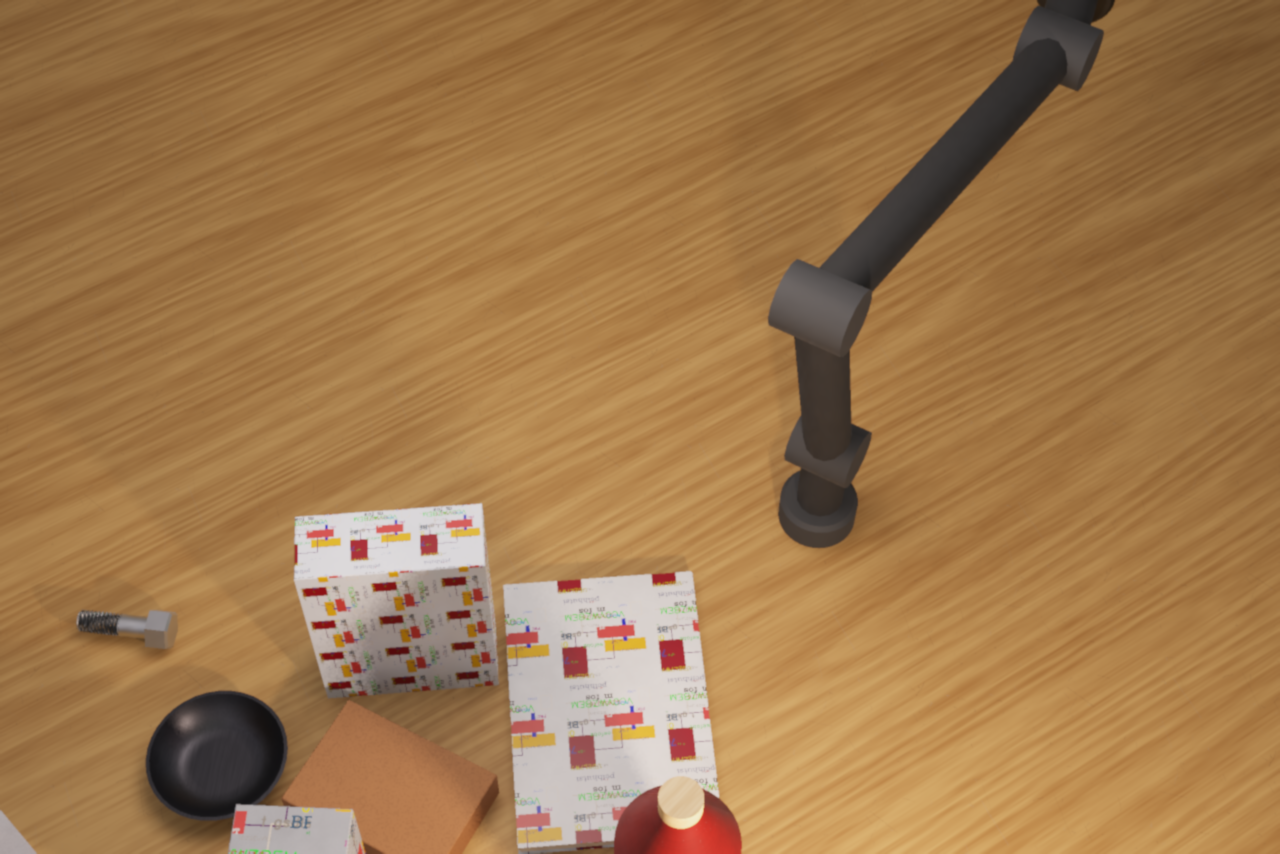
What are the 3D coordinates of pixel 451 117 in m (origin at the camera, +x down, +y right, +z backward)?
(-0.326, -0.199, -1.984)

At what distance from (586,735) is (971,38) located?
3.055 feet

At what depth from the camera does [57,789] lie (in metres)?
1.556

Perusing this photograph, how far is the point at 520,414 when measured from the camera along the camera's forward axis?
5.812 feet

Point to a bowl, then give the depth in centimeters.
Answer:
[216, 755], 157.0 centimeters

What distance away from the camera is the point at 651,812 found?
1.253m

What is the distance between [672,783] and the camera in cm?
123.1

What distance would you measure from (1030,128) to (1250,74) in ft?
0.854

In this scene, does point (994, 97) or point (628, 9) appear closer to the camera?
point (994, 97)

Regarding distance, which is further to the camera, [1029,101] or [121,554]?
[121,554]

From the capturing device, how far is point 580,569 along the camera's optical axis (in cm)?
167.8

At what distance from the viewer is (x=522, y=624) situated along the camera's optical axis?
5.348 feet

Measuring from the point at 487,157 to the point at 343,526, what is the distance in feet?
2.006

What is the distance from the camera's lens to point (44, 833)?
153.4cm

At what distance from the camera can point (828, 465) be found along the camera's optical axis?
1.591 metres

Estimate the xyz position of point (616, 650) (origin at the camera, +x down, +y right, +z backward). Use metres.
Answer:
(0.192, -0.020, -1.617)

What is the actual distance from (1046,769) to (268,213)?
93.6cm

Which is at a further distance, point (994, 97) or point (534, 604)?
point (534, 604)
